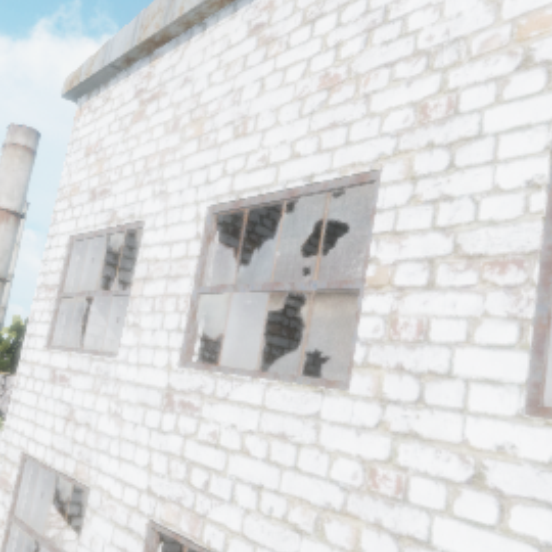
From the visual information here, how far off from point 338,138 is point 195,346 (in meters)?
3.21

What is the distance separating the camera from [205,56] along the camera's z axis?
962cm

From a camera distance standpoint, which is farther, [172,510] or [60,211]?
[60,211]

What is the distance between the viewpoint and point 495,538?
15.4ft

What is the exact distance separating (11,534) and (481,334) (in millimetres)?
9360

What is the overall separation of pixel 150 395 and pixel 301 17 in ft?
16.7

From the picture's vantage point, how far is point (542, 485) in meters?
4.56

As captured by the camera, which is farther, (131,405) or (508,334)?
(131,405)

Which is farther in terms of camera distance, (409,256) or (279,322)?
(279,322)

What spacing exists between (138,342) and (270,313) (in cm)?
741

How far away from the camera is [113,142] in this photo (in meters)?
11.4

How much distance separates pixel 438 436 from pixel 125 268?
9.59 m

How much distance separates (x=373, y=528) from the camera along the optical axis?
543 centimetres

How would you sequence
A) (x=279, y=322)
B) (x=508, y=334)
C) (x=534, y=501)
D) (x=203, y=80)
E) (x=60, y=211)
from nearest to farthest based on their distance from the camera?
(x=534, y=501) → (x=508, y=334) → (x=203, y=80) → (x=60, y=211) → (x=279, y=322)

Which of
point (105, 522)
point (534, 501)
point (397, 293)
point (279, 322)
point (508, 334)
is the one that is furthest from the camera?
point (279, 322)

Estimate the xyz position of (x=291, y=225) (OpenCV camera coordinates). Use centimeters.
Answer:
(30, -126, 1676)

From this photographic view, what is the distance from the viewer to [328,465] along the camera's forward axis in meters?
5.94

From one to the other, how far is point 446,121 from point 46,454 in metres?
8.08

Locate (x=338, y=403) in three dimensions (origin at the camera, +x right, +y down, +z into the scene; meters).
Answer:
(0.54, 1.17, 6.04)

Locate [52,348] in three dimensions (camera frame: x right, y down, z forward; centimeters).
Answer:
(-404, 130, 1132)

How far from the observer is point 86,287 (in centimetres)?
1298

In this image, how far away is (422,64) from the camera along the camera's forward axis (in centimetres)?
636

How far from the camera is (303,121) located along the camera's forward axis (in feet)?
24.5
